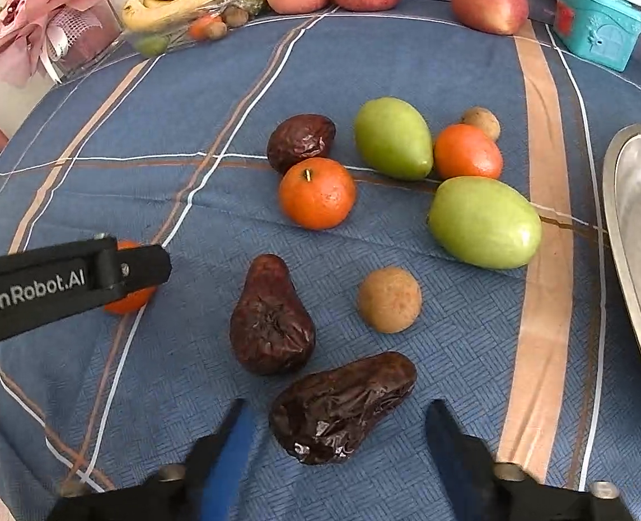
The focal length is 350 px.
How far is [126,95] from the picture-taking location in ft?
1.033

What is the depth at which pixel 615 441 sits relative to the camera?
9.4 cm

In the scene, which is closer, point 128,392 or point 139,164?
point 128,392

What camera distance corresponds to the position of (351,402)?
4.04 inches

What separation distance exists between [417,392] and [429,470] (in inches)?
1.29

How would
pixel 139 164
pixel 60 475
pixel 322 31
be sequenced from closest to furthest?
pixel 60 475 → pixel 139 164 → pixel 322 31

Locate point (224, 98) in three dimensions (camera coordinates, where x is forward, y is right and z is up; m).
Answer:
(0.252, -0.078, 0.135)

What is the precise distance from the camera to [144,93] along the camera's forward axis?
30.3cm

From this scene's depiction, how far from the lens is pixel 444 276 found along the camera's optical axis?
148mm

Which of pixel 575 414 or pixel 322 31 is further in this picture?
pixel 322 31

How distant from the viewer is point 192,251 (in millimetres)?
182

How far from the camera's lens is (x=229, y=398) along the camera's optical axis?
0.458 ft

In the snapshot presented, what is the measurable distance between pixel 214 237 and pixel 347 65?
16.9cm

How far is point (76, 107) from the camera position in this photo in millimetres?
361

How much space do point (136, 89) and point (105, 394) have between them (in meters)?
0.328

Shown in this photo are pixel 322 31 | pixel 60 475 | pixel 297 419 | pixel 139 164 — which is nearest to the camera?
pixel 297 419

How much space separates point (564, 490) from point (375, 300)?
0.094 meters

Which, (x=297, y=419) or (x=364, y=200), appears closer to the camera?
(x=297, y=419)

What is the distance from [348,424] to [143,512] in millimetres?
70

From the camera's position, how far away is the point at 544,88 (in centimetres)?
19.1

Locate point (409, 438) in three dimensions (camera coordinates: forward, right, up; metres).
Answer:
(0.118, 0.035, -0.069)

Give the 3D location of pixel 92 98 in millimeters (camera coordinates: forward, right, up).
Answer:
(355, -307, 236)

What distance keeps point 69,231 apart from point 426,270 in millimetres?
264
